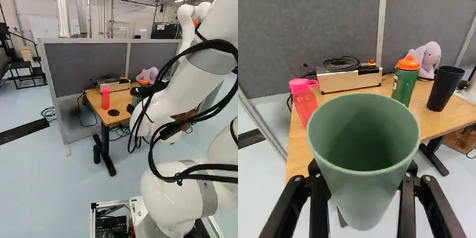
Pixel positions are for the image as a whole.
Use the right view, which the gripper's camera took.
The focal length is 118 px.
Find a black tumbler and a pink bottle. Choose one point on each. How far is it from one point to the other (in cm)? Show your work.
Black tumbler: at (444, 90), depth ≈ 45.8 cm
Pink bottle: at (304, 105), depth ≈ 35.6 cm
Offset across the image ≈ 50.1 cm
Depth offset = 45.8 − 35.6 = 10.2 cm
Straight-line distance = √(offset across the image² + depth offset²) = √(50.1² + 10.2²) = 51.1 cm
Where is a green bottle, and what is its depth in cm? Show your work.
Position in the image: (403, 88)
Edge pixels: (395, 78), (415, 82)
Span in pixels = √((415 − 395)² + (82 − 78)²) = 20 px
Real span ≈ 6.9 cm
Distance from the camera = focal length × real span ÷ span in pixels = 118 × 6.9 ÷ 20 = 40.7 cm
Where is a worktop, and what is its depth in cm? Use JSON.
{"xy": [301, 149], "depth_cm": 36.8}
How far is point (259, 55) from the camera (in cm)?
59.5
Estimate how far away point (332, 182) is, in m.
0.08
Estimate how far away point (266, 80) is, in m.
0.67
